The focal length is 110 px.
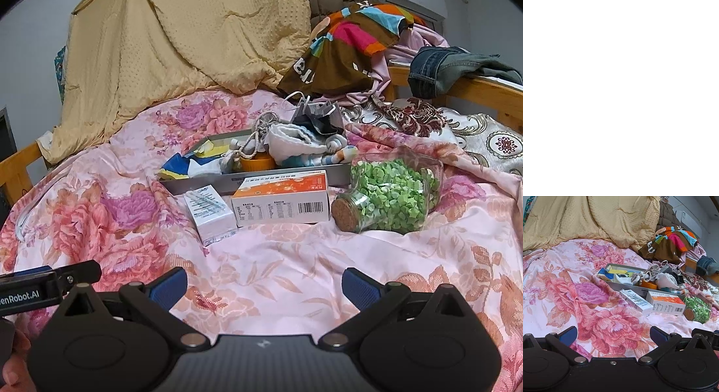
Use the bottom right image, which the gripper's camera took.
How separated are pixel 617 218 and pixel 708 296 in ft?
3.166

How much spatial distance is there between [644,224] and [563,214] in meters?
0.655

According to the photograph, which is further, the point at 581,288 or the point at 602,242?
the point at 602,242

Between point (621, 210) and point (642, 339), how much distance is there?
1.150m

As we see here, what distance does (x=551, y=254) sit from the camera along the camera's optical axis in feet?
1.099

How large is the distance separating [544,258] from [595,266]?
1.033 ft

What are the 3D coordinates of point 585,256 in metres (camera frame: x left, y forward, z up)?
(0.200, 0.598, 0.217)

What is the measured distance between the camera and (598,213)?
0.769 metres

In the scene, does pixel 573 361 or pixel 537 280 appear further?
pixel 537 280

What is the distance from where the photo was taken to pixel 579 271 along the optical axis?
1.469 ft

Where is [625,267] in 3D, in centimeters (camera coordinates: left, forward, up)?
(-2.5, 61.0, 14.6)

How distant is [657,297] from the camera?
352 mm

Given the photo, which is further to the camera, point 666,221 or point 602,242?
point 666,221

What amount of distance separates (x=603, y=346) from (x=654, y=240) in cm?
85.5

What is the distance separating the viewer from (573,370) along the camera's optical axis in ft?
0.149

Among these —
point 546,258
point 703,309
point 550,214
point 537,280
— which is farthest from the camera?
point 550,214

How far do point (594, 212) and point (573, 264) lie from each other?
0.609 metres

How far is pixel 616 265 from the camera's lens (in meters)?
0.603

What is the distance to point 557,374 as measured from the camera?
0.039 m

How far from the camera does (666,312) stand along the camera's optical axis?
0.340 meters

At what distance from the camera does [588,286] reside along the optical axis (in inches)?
13.94

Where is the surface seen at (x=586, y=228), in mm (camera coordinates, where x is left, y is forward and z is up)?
(238, 680, 473)

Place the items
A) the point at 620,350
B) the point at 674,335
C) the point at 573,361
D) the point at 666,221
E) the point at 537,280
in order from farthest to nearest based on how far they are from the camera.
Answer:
the point at 666,221 → the point at 537,280 → the point at 620,350 → the point at 674,335 → the point at 573,361
